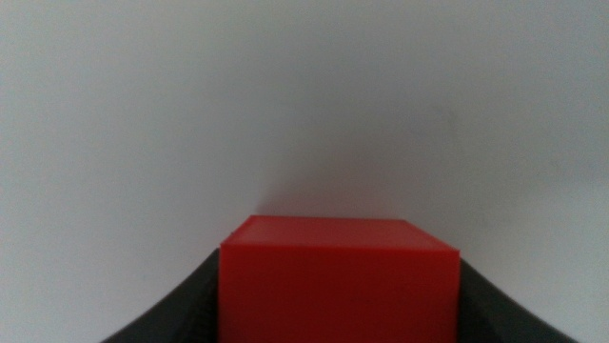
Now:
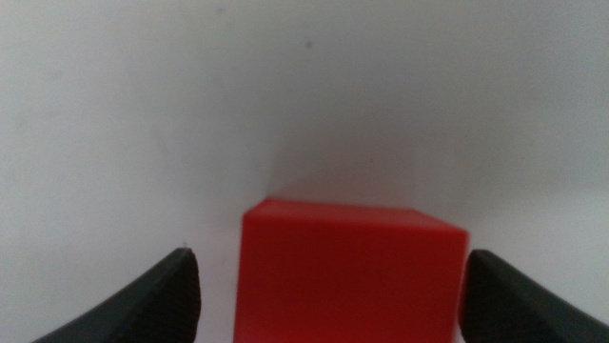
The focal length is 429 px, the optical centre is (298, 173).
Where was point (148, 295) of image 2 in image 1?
on the gripper
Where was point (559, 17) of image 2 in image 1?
out of view
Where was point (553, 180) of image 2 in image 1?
out of view
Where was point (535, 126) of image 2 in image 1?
out of view
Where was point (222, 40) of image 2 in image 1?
out of view
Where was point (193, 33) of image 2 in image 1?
out of view
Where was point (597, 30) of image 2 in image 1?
out of view
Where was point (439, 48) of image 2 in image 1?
out of view
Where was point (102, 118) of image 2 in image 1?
out of view
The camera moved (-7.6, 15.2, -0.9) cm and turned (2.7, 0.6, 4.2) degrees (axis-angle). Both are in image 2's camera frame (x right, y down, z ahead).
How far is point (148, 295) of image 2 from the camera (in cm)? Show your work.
In image 1: it moves with the camera, so can't triangulate
Depth ≈ 9.2 cm
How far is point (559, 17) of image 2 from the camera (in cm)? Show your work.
In image 1: out of view, so can't triangulate
Depth ≈ 13.7 cm
